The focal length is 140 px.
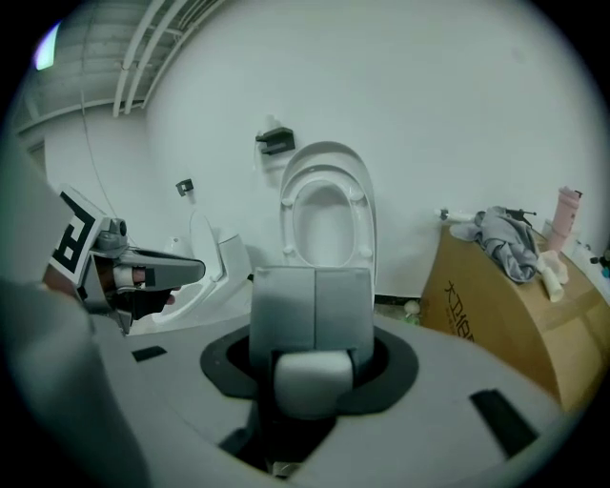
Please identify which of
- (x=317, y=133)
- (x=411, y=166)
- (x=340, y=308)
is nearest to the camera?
(x=340, y=308)

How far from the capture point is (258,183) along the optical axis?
0.86 m

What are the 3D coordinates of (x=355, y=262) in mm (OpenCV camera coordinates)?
(180, 81, 513)

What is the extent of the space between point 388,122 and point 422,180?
0.29 meters

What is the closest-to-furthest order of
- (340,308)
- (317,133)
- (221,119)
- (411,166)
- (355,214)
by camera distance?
1. (340,308)
2. (355,214)
3. (411,166)
4. (317,133)
5. (221,119)

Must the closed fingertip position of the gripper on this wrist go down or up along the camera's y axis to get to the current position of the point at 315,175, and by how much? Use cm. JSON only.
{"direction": "up", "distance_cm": 27.0}

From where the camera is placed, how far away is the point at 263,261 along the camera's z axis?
119.8 cm

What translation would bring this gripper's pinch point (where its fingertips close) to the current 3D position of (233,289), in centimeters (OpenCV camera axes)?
(-49.7, 28.2, 79.2)

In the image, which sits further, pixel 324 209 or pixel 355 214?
pixel 324 209

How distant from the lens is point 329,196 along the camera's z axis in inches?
20.69

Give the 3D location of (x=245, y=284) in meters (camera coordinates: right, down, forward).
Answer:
(-0.482, 0.343, 1.044)

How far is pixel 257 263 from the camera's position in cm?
124.4

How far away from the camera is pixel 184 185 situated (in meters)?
1.13

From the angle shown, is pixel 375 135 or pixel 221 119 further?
pixel 221 119

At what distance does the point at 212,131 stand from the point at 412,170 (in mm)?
1294

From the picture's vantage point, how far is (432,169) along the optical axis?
0.46 meters

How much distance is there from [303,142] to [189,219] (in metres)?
1.65

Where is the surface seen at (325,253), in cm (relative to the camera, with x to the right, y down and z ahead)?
(7.7, 5.2, 59.8)

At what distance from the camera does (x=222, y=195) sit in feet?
3.42

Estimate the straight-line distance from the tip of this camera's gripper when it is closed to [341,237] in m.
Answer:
0.47

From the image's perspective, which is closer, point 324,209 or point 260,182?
point 324,209

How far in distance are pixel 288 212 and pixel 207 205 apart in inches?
43.73

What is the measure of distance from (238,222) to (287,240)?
726 millimetres

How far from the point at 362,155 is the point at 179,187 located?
162.0 centimetres

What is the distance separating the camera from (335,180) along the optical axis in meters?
0.43

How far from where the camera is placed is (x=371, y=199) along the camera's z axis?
42.5 centimetres

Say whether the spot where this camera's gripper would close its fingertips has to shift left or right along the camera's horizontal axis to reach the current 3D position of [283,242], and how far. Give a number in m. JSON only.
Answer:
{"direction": "left", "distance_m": 0.091}
